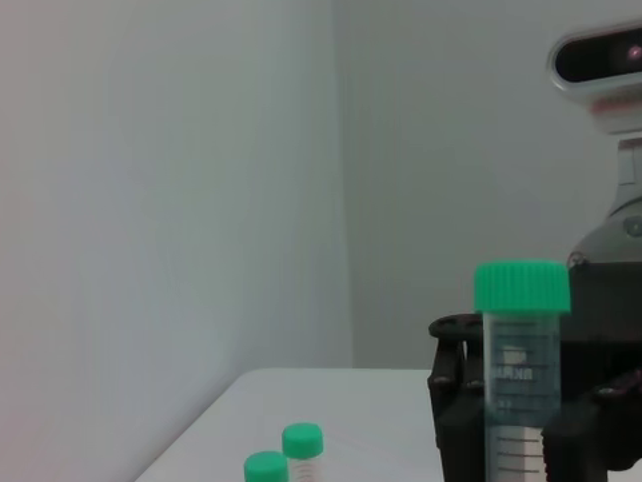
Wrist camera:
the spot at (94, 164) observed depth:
58.0 cm.
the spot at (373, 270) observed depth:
117.3 cm.
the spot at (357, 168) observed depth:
114.9 cm.
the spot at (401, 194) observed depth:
113.7 cm.
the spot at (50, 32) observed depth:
53.7 cm.
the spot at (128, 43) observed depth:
62.8 cm.
